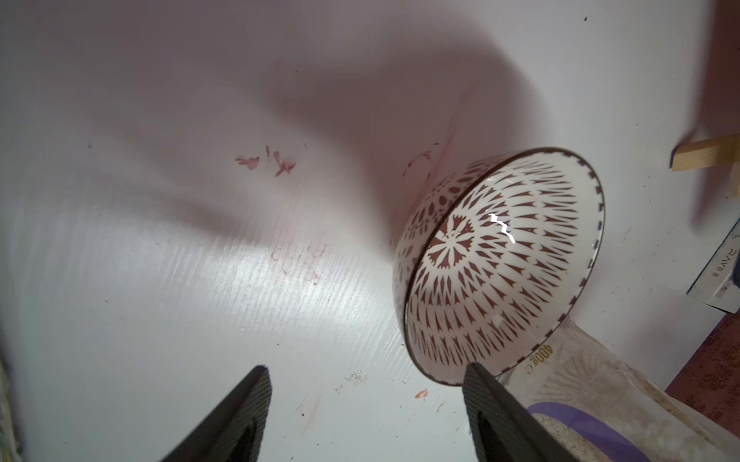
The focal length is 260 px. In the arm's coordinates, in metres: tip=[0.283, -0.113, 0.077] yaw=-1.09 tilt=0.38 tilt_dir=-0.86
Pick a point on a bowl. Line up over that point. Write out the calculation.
Bowl: at (500, 264)
Spot straight below the gripper: (326, 279)
Gap right in the picture ≈ 0.109 m
Gap up in the picture ≈ -0.001 m
Picture right, in the arm's axes = (cos(yaw), sin(yaw)) = (cos(-1.09), sin(-1.09)) = (0.462, -0.887)
Picture up, in the arm's axes = (-sin(yaw), cos(yaw)) = (0.887, 0.462)
Move = gap right * picture right + gap up * picture up = 0.109 * (0.462, -0.887) + (-0.001) * (0.887, 0.462) = (0.049, -0.097) m
New position = tip + move = (0.283, -0.113) + (0.049, -0.097) = (0.332, -0.210) m
Length of the move = sqrt(0.049^2 + (-0.097)^2) = 0.109 m
Lined up before the move (within 0.02 m)? 0.109 >= 0.02, so no
